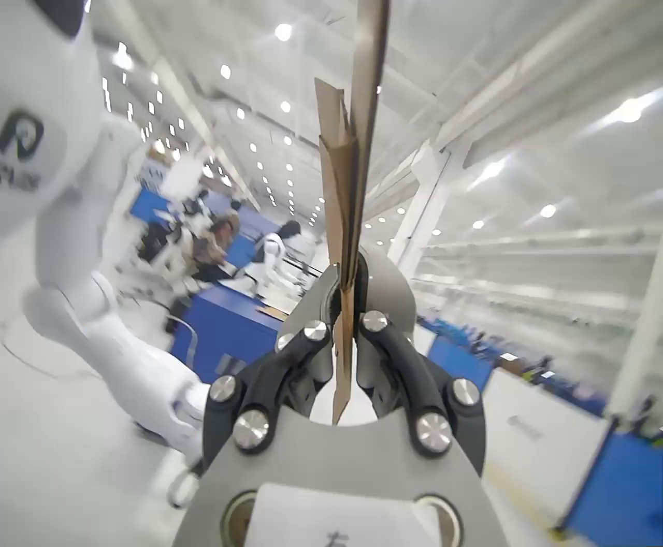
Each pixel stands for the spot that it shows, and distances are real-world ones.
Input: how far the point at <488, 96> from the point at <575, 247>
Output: The point at <488, 96> and the point at <575, 247> are 3.16 meters apart.
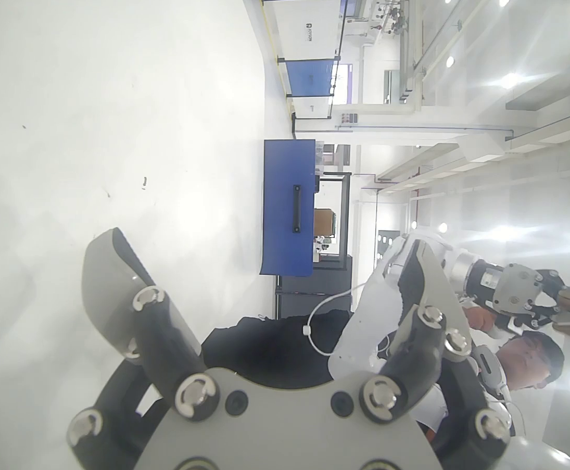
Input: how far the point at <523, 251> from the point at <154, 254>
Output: The point at <523, 251> and the point at <154, 254> are 6.92 meters apart.
